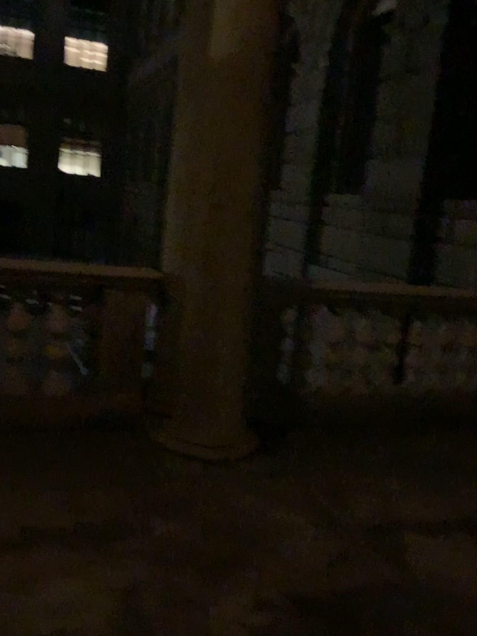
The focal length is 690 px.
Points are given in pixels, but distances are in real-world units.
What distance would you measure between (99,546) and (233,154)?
6.49ft

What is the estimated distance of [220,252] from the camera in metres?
3.62

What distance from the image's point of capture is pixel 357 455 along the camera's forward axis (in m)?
4.28

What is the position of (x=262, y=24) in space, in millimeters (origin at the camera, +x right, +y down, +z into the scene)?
(122, -1464, 3417)

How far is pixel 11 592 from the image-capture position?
257 centimetres

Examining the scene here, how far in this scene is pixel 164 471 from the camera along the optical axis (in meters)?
3.81

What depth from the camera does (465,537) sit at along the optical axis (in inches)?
131

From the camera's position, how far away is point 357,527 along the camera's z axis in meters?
3.34

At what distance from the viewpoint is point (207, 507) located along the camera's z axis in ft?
11.2

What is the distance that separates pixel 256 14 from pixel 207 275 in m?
1.34

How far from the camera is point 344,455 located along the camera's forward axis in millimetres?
4262

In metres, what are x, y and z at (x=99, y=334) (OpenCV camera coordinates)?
(-0.85, 0.10, 4.26)

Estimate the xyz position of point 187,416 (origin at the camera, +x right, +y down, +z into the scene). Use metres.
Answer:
(-0.28, 0.54, 3.85)

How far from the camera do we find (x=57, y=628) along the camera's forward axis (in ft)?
7.86

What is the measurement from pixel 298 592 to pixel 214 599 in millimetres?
343
